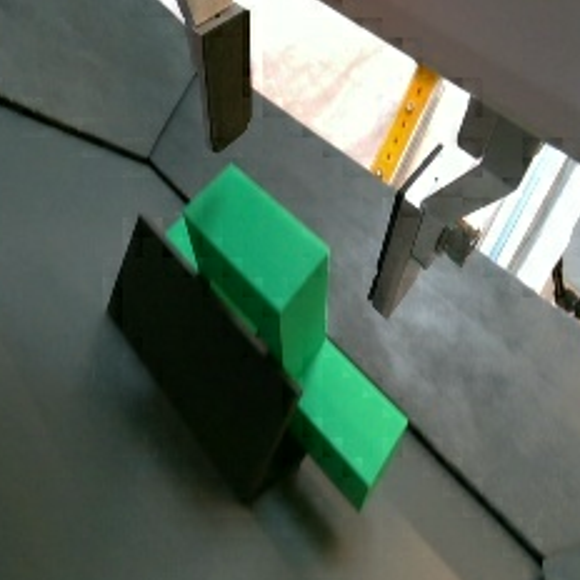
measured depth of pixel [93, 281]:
24.0 centimetres.
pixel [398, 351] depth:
40.3 centimetres.
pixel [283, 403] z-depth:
17.0 centimetres.
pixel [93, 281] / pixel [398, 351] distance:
28.9 centimetres.
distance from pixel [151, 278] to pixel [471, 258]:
37.9 centimetres.
